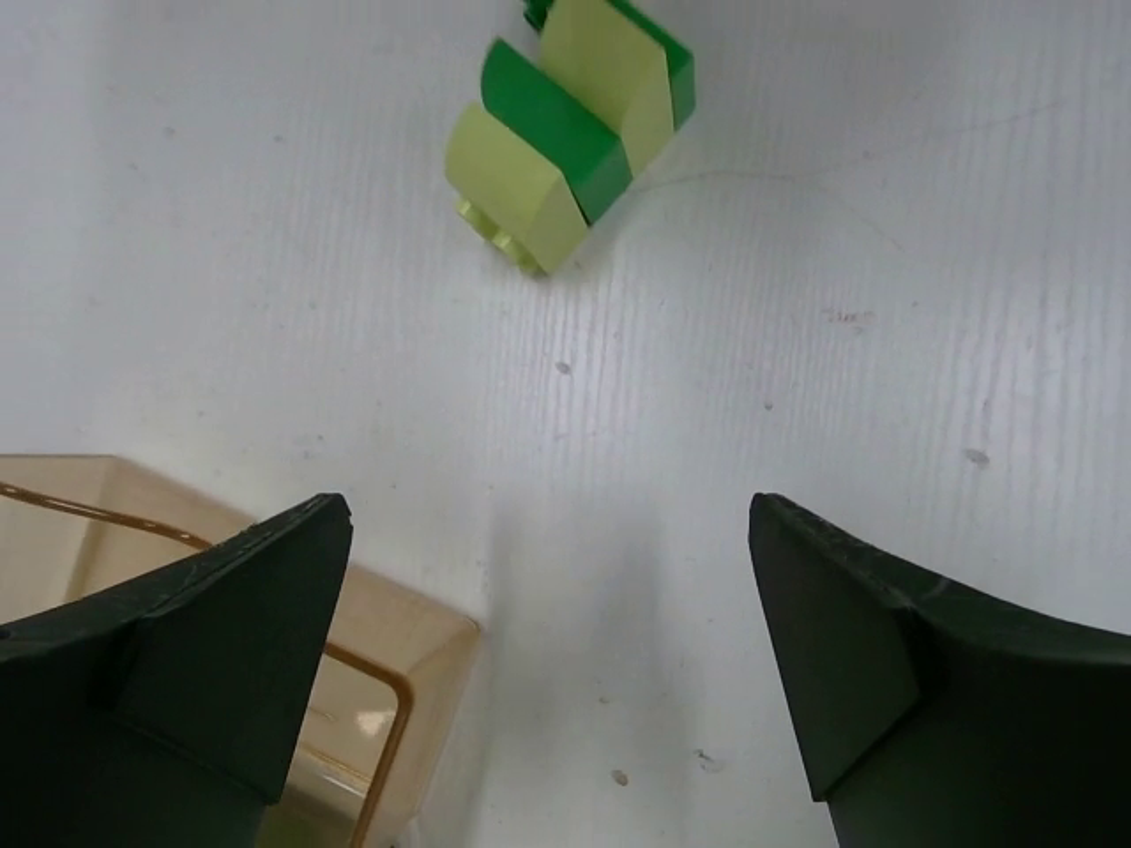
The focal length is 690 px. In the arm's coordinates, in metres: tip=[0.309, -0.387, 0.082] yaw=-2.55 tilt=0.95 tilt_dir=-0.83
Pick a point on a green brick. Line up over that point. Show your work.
Green brick: pixel (523, 98)
Spot straight below the gripper: (597, 496)
Error right in the picture ≈ -0.012 m
Error up in the picture ≈ 0.108 m
Picture right, in the arm's axes = (cos(yaw), sin(yaw)) = (cos(-2.55), sin(-2.55)) = (-0.830, -0.558)
Picture up, in the arm's axes = (-sin(yaw), cos(yaw)) = (0.558, -0.830)
Move = error right × picture right + error up × picture up = -0.012 × (-0.830, -0.558) + 0.108 × (0.558, -0.830) = (0.070, -0.083) m
Target = tip + move = (0.309, -0.387) + (0.070, -0.083) = (0.379, -0.470) m
Length of the move = √(0.070² + (-0.083)²) = 0.109 m
Lined up to begin with (within 0.02 m)? 0.109 ≥ 0.02, so no
